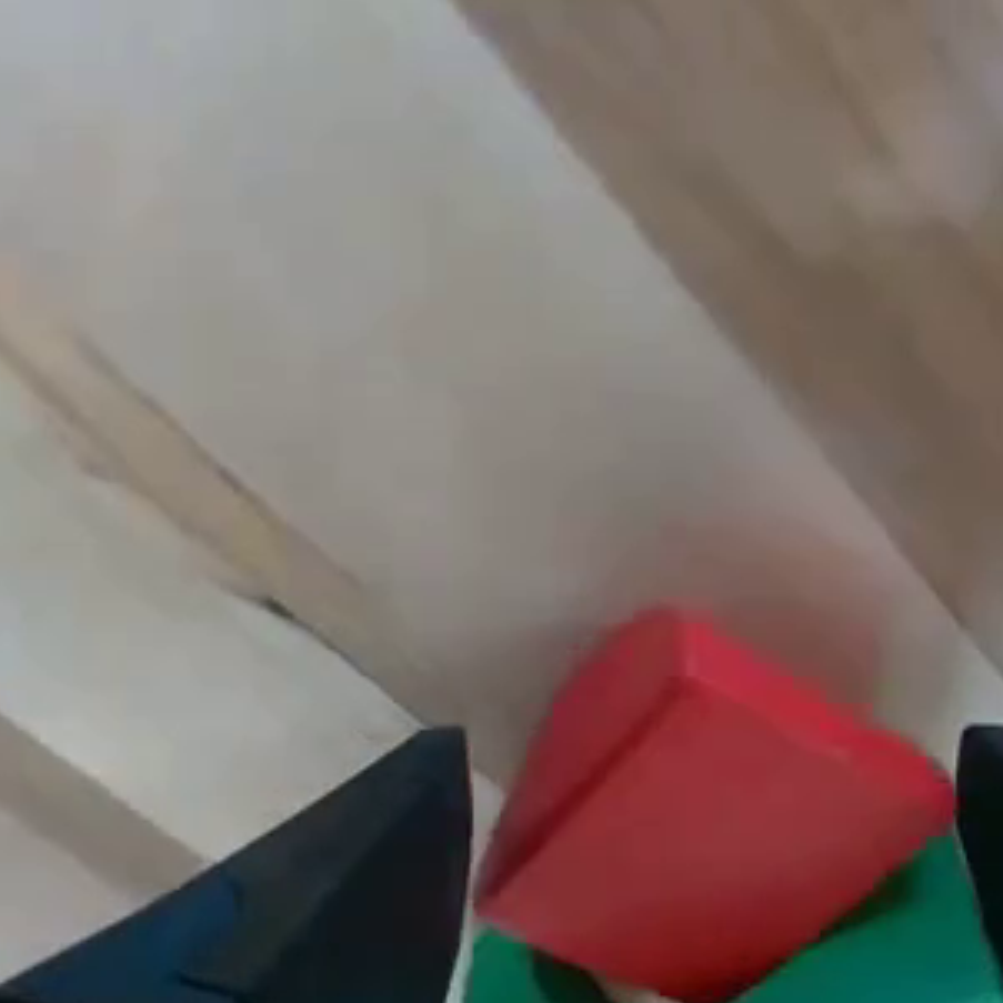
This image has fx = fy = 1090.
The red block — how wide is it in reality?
approx. 0.034 m

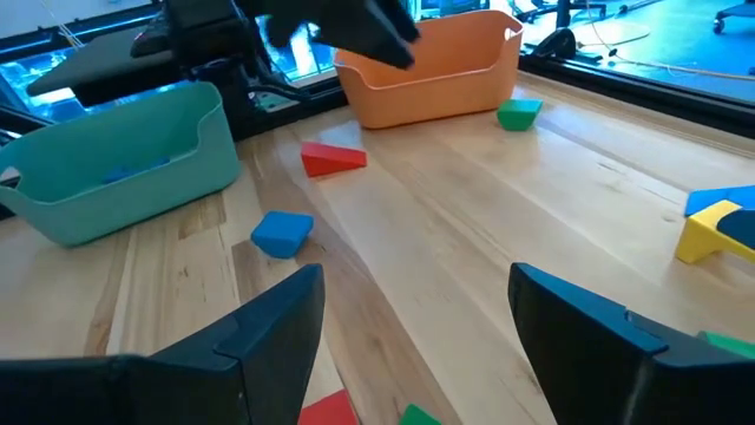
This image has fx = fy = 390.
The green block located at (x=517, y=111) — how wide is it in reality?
approx. 0.036 m

